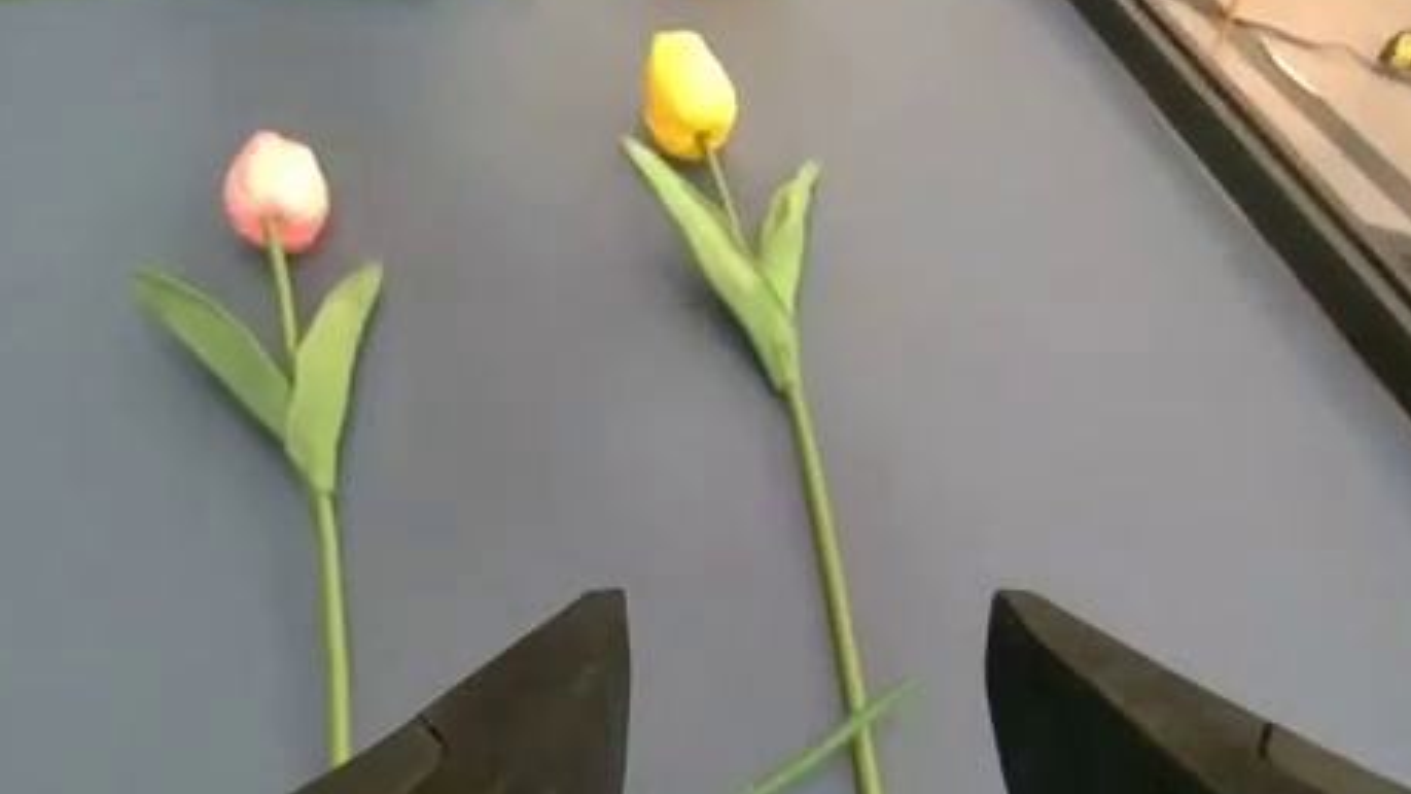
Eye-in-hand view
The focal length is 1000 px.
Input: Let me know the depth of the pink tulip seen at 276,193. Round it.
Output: 13 in.
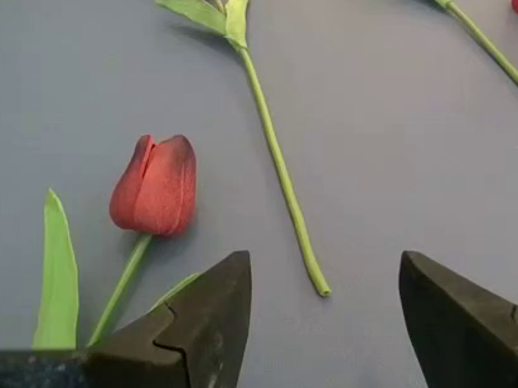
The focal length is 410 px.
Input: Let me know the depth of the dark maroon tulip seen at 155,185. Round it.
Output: 7 in.
